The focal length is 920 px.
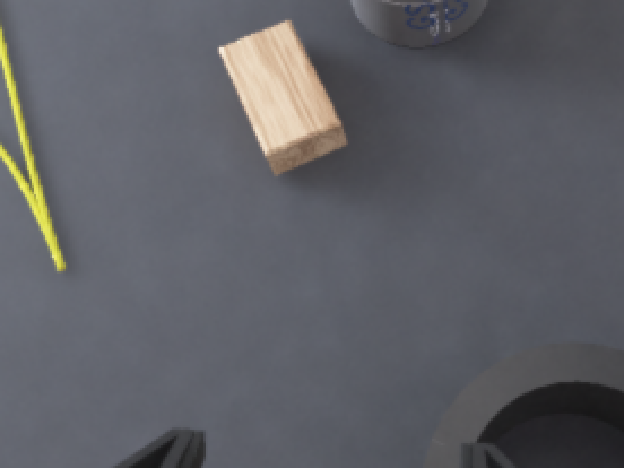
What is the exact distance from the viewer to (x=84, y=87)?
446mm

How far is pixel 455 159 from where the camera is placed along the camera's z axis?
398 millimetres

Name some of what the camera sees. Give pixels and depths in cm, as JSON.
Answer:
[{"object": "block", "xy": [283, 98], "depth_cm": 40.0}]

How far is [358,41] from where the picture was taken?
1.414 ft

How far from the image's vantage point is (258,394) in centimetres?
37.3

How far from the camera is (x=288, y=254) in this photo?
1.293 feet

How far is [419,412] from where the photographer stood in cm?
35.9
